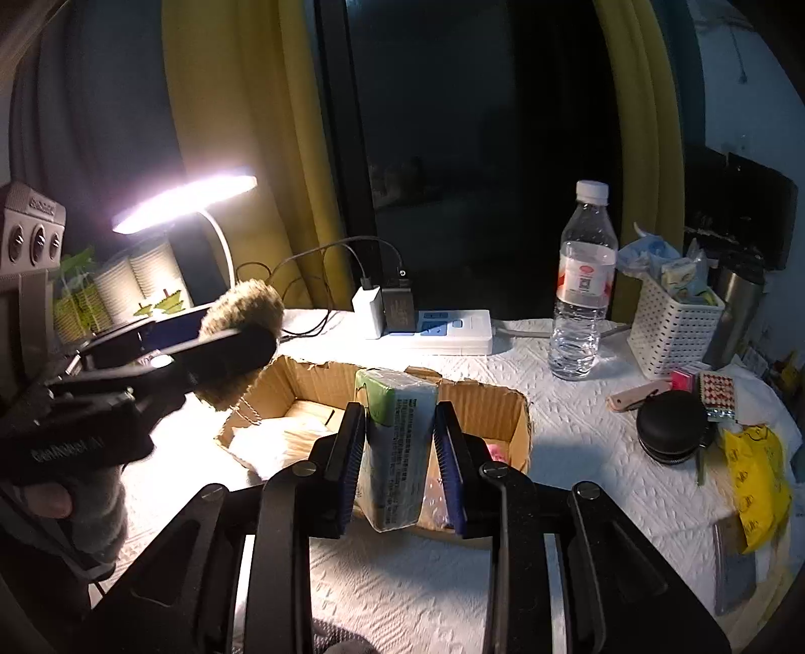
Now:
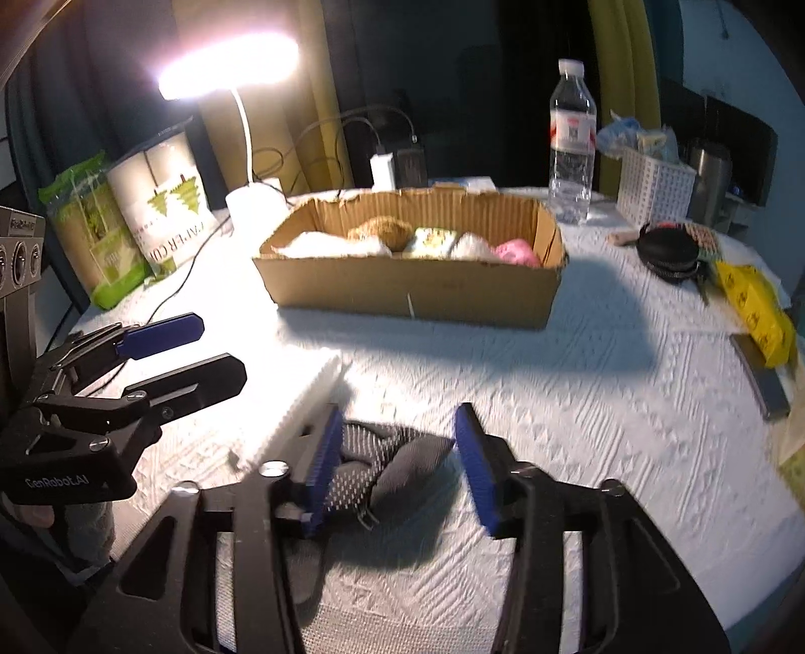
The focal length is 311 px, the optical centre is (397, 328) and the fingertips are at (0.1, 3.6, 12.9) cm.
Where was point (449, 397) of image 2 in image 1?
[382, 607]
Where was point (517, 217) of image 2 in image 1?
[497, 409]
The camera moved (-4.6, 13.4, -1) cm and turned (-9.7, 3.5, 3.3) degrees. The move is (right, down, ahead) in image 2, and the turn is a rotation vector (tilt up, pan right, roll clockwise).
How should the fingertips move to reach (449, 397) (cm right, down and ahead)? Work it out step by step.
Match in image 1: (382, 607)
Lens distortion: too large to triangulate
Estimated depth ≈ 20.6 cm
Right of the camera = (x − centre x) × depth / focal length = (449 − 397) × 20.6 / 311 = 3.4 cm
Down from the camera = (y − centre y) × depth / focal length = (397 − 328) × 20.6 / 311 = 4.6 cm
From the fingertips = (right, down, depth) − fingertips = (3.4, 4.6, 20.6) − (0.1, 3.6, 12.9) = (3.3, 1.0, 7.7) cm
If I closed now, would that point be between the fingertips? no
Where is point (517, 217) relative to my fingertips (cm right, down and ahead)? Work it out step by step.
Match in image 1: (497, 409)
Lens distortion: too large to triangulate
Estimated depth ≈ 28.4 cm
Right of the camera ≈ 12.2 cm
Down from the camera ≈ -11.3 cm
From the fingertips = (right, down, depth) − fingertips = (12.2, -11.3, 28.4) − (0.1, 3.6, 12.9) = (12.1, -14.9, 15.5) cm
If I closed now, would that point be between the fingertips? no
